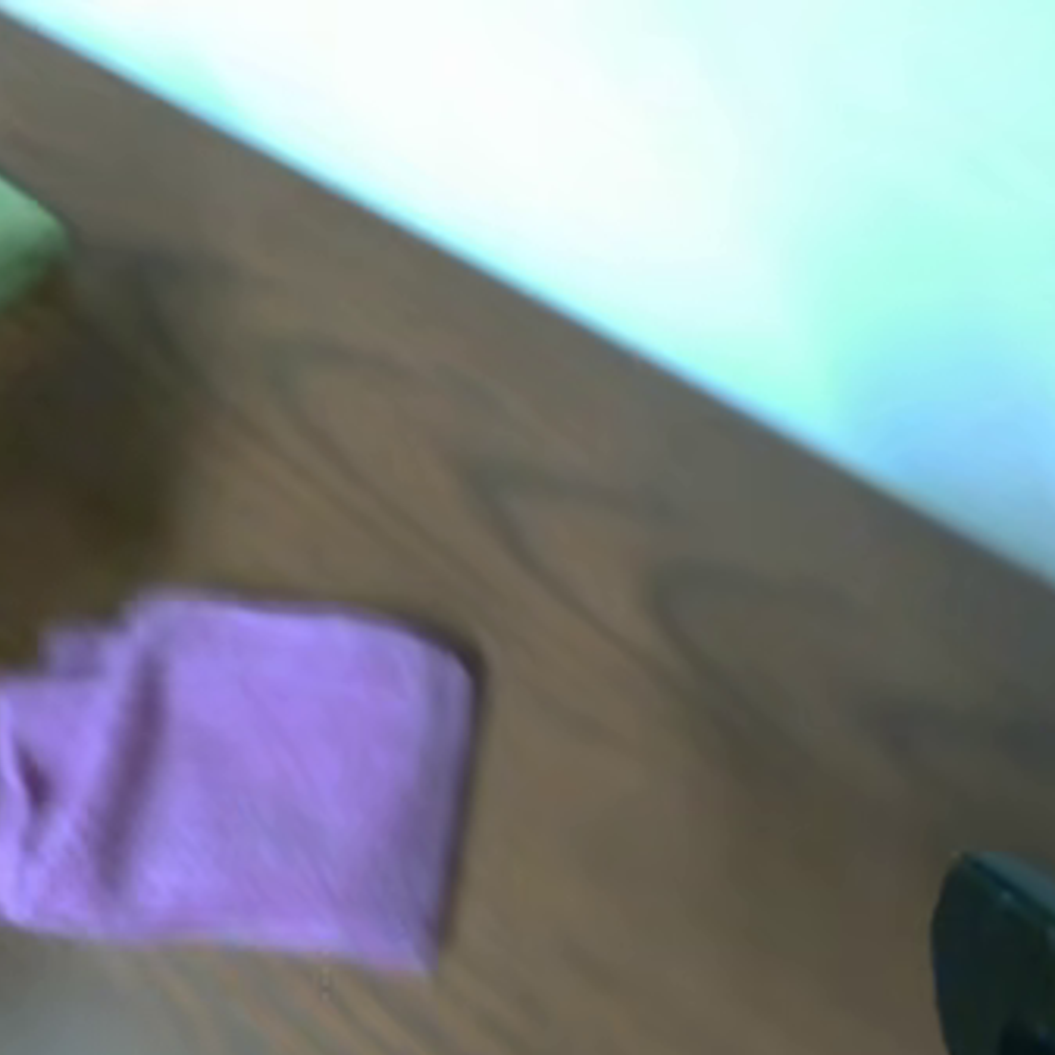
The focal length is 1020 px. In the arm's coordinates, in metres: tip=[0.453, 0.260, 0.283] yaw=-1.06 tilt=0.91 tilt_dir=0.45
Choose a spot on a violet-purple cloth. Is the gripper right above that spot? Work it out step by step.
Violet-purple cloth: pixel (226, 756)
Where the gripper would land: (363, 1040)
Error right in the picture ≈ -0.051 m
Error up in the picture ≈ 0.086 m
Picture right, in the arm's axes = (cos(yaw), sin(yaw)) = (cos(-1.06), sin(-1.06)) = (0.489, -0.872)
Picture up, in the arm's axes = (-sin(yaw), cos(yaw)) = (0.872, 0.489)
Move = error right × picture right + error up × picture up = -0.051 × (0.489, -0.872) + 0.086 × (0.872, 0.489) = (0.050, 0.087) m
Target = tip + move = (0.453, 0.260) + (0.050, 0.087) = (0.503, 0.347) m
Length of the move = √(0.050² + 0.087²) = 0.100 m
Lined up (within 0.02 m)? 0.100 ≥ 0.02, so no
